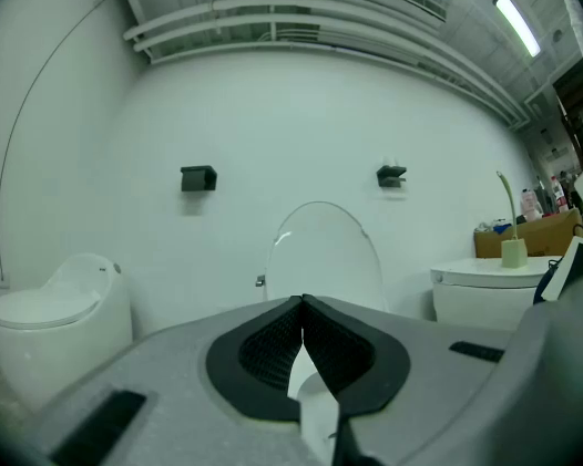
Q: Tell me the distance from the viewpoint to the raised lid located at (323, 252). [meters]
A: 0.526
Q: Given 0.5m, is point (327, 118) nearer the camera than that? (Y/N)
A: N
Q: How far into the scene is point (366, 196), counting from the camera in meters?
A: 0.906
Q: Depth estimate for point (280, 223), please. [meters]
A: 0.854
